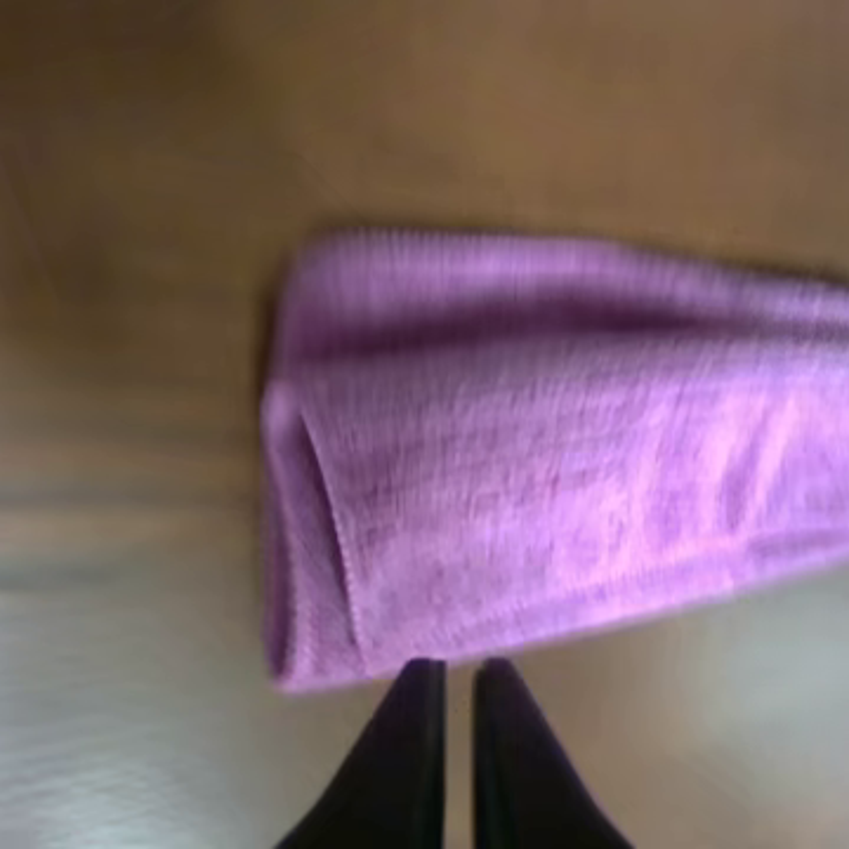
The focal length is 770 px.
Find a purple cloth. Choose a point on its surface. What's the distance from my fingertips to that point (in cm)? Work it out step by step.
Where the fingertips would meet: pixel (446, 697), depth ≈ 9.5 cm
Purple cloth: pixel (597, 428), depth ≈ 21.4 cm
Ahead = object depth - fingertip depth = 21.4 - 9.5 = 11.9 cm
Right of the fingertips ≈ 4.1 cm
Down from the fingertips ≈ -3.3 cm
Straight-line distance = sqrt(ahead^2 + right^2 + down^2) = sqrt(11.9^2 + 4.1^2 + (-3.3)^2) = 13.0 cm
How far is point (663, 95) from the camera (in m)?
0.247
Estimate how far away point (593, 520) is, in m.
0.223
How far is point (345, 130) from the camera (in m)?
0.197
